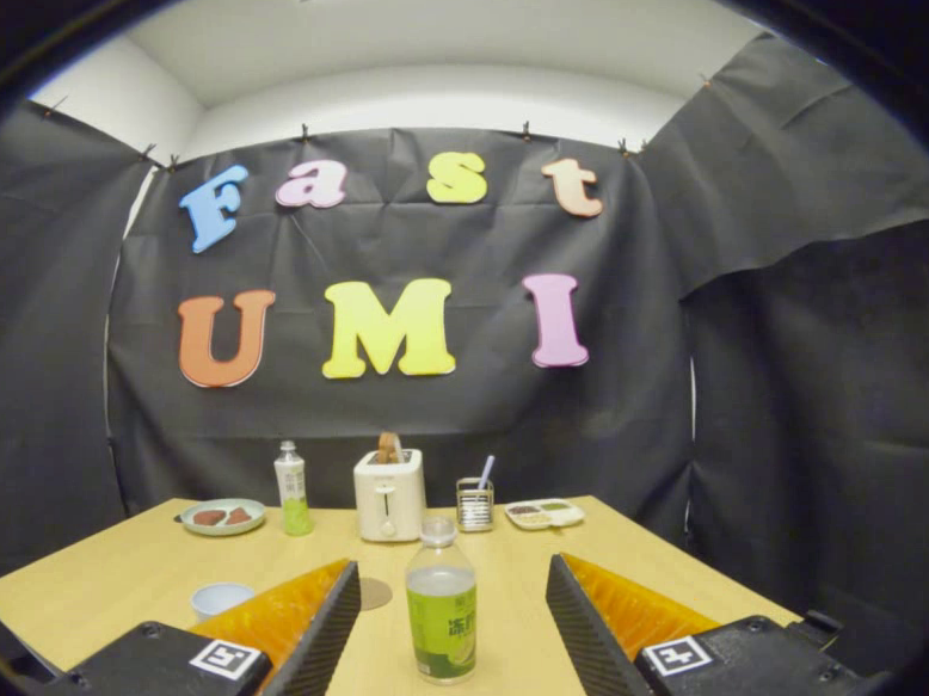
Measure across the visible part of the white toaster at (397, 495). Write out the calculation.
Actual span ≈ 12.5 cm
Opposite edges: (356, 498), (424, 494)
Span in the image = √((424 - 356)² + (498 - 494)²) = 68 px
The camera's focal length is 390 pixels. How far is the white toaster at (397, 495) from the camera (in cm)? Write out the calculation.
Distance from the camera = focal length × actual span / span in the image = 390 × 12.5 / 68 = 71.7 cm
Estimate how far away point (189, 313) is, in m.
0.882
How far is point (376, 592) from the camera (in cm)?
47.5
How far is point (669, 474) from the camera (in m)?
1.006
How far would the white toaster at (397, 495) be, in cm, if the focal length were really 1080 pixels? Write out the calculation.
Distance from the camera = focal length × actual span / span in the image = 1080 × 12.5 / 68 = 198.5 cm
